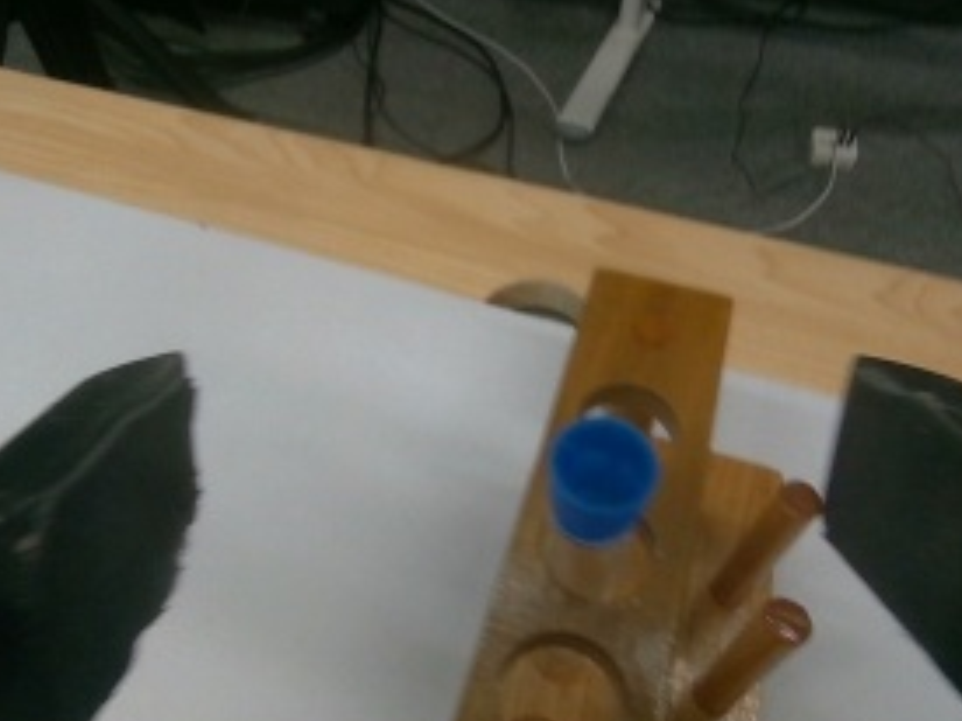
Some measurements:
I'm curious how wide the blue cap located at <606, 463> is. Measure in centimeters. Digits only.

1.5

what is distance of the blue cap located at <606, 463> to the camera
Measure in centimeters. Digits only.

11.7

